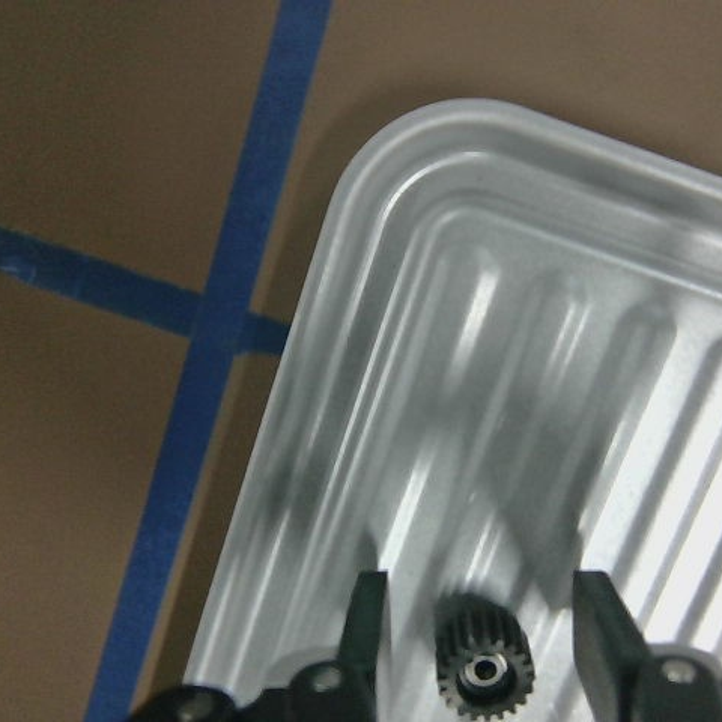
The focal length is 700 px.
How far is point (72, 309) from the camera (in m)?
0.149
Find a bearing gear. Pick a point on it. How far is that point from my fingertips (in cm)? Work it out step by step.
Where the fingertips would meet: at (480, 612), depth ~ 16.0 cm
Bearing gear: at (483, 661), depth ~ 15.7 cm
Ahead = object depth - fingertip depth = 15.7 - 16.0 = -0.3 cm
Right of the fingertips ~ 0.1 cm
Down from the fingertips ~ 1.0 cm
Straight-line distance = sqrt(ahead**2 + right**2 + down**2) = sqrt((-0.3)**2 + 0.1**2 + 1.0**2) = 1.0 cm
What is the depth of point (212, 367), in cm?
15.2
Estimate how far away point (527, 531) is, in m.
0.157
